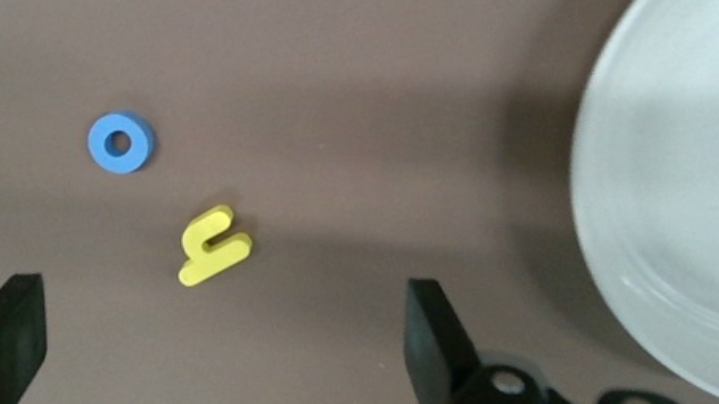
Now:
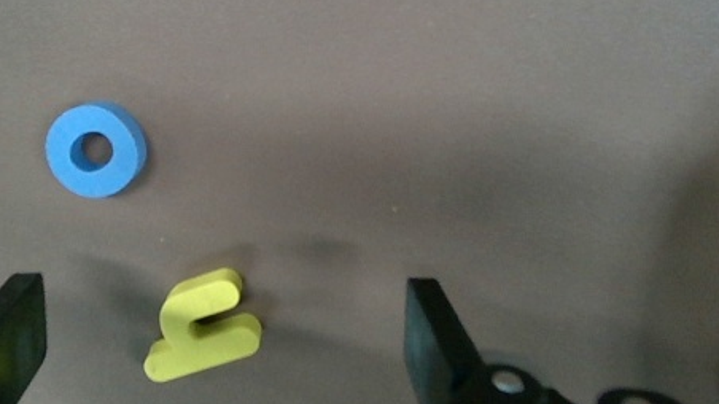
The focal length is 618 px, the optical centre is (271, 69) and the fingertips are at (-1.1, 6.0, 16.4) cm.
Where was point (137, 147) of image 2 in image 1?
[147, 137]
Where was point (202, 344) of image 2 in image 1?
[212, 256]
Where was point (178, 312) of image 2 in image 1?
[194, 237]
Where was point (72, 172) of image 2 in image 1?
[107, 159]
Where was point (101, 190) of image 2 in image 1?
[127, 167]
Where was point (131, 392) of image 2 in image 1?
[172, 296]
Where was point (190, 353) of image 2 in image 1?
[206, 263]
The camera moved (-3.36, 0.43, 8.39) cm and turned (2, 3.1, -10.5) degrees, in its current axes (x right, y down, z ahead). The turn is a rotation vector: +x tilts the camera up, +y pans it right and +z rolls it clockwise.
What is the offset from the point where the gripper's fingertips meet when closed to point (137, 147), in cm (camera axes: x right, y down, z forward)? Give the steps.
Match in image 1: (147, 137)
Lens distortion: small
Corrected for the turn = (147, 137) rotated by (-2, -3.1, 10.5) degrees = (99, 133)
Shift in x = 99 − 137 = -38 px
Pixels from centre = 99 − 271 = -172 px
Depth = (focal length × move right − pixels from centre × move ahead) / shift = (618 × (-3.36) − (-172) × 8.39) / (-38) = (-2076.48 − (-1443.08)) / (-38) = -633.4 / (-38) = 16.7 cm
Right of the camera = (x − centre x) × depth / focal length = (137 − 271) × 16.7 / 618 = -3.6 cm
Down from the camera = (y − centre y) × depth / focal length = (147 − 69) × 16.7 / 618 = 2.1 cm
From the fingertips = (right, down, depth) − fingertips = (-3.6, 2.1, 16.7) − (-1.1, 6.0, 16.4) = (-2.5, -3.9, 0.3) cm
If I closed now, would that point be between the fingertips? no
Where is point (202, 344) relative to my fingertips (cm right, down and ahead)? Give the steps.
Match in image 1: (212, 256)
Lens distortion: small
Corrected for the turn = (212, 256) rotated by (-2, -3.1, 10.5) degrees = (142, 264)
Shift in y = 264 − 344 = -80 px
Pixels from centre = 264 − 69 = 195 px
Depth = (focal length × move down − pixels from centre × move ahead) / shift = (618 × 0.43 − 195 × 8.39) / (-80) = (265.74 − 1636.05) / (-80) = -1370.31 / (-80) = 17.1 cm
Right of the camera = (x − centre x) × depth / focal length = (202 − 271) × 17.1 / 618 = -1.9 cm
Down from the camera = (y − centre y) × depth / focal length = (344 − 69) × 17.1 / 618 = 7.6 cm
From the fingertips = (right, down, depth) − fingertips = (-1.9, 7.6, 17.1) − (-1.1, 6.0, 16.4) = (-0.8, 1.6, 0.7) cm
If I closed now, would that point be between the fingertips? maybe
